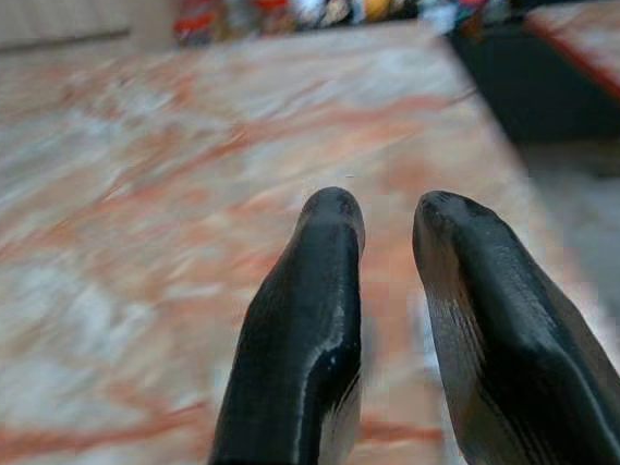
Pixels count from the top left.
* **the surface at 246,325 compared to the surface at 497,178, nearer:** surface at 246,325
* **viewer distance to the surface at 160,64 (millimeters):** 883
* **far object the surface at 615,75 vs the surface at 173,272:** surface at 615,75
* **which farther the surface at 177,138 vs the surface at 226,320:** surface at 177,138
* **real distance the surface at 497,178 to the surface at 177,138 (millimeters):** 369
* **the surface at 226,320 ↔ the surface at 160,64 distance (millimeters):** 774
